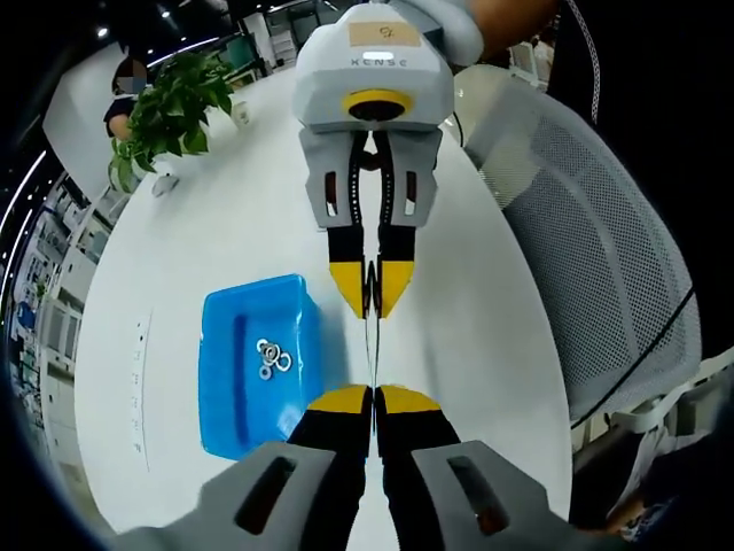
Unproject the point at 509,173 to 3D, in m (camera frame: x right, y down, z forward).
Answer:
(0.230, -0.171, 0.330)

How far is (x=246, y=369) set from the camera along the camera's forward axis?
0.226m

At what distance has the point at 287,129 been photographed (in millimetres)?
488

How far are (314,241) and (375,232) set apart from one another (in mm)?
77

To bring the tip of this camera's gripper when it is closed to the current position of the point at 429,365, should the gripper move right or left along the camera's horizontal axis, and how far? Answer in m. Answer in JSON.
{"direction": "right", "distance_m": 0.050}

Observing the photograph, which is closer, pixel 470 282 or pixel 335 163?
pixel 335 163

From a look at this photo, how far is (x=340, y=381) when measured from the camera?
8.38 inches

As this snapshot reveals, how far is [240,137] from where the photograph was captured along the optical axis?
53.5 cm

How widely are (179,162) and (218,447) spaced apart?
2.923ft

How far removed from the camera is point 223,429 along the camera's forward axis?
6.80 inches

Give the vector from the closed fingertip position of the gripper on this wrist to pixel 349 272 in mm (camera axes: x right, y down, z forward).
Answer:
(-18, -61, 37)

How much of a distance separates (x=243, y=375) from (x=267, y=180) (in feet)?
1.075

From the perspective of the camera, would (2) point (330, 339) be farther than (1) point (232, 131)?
No

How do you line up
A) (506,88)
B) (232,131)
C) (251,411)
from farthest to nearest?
1. (232,131)
2. (506,88)
3. (251,411)

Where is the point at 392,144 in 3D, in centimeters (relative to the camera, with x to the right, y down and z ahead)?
(1.3, -7.8, 12.8)

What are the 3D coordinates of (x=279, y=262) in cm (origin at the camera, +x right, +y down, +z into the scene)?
(-11.6, -1.8, 29.0)

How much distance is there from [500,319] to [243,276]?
31.1 cm

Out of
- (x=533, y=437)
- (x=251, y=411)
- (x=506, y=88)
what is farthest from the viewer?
(x=506, y=88)

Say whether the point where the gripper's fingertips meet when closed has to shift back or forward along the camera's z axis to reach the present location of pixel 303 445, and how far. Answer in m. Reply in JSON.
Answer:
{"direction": "back", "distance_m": 0.057}

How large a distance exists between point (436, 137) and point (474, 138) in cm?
29.2

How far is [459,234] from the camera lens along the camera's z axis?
10.82 inches

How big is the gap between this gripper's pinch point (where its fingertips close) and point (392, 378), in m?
0.101

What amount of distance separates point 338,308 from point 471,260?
6.14 inches

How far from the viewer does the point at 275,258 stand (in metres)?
0.294

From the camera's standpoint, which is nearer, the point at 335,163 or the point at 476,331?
the point at 335,163

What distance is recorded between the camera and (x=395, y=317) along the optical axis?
0.238 m

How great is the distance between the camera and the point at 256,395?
0.211m
